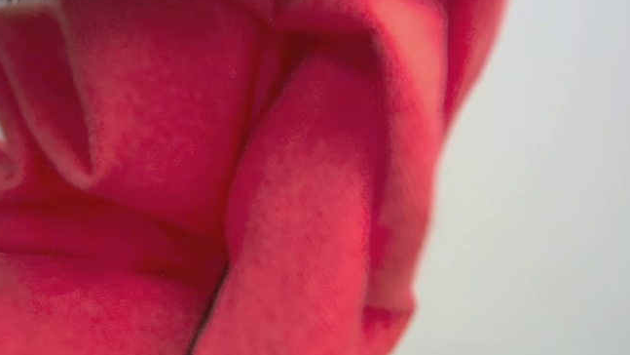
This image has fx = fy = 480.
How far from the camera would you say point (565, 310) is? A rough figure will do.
Its depth is about 22 inches.
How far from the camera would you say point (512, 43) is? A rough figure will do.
Its depth is about 22 inches.
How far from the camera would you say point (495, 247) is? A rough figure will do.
Its depth is about 23 inches.
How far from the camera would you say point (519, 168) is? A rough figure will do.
Its depth is about 22 inches.
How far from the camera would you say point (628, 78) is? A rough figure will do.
Its depth is about 19 inches.
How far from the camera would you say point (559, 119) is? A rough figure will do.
Its depth is about 21 inches.
